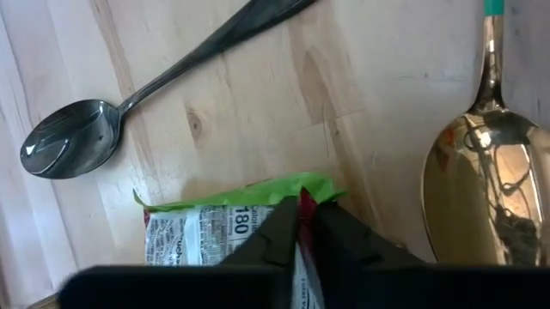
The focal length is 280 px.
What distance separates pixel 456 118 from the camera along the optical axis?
99 mm

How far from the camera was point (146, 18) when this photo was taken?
15.4 cm

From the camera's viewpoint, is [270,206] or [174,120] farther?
[174,120]

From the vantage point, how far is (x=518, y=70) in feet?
0.300

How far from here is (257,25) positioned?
0.126 metres

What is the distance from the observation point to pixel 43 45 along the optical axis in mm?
194

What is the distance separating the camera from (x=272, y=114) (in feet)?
0.421

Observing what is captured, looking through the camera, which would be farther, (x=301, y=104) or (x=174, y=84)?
(x=174, y=84)

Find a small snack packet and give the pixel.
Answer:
(206, 227)

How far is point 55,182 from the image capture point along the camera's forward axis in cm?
20.3

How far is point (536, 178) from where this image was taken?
0.078m

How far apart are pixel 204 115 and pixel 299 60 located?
0.056 metres

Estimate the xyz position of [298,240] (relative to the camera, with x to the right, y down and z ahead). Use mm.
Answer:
(7, 28, 93)

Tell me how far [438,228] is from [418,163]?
26 mm

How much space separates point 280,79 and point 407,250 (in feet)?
0.293

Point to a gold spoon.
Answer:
[490, 189]

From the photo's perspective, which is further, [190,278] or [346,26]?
[346,26]

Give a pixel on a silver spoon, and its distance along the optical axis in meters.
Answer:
(73, 146), 0.155 meters

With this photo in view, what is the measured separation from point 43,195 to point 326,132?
0.735 ft

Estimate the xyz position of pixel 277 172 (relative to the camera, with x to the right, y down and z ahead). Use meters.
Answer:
(0.000, 0.007, 0.130)
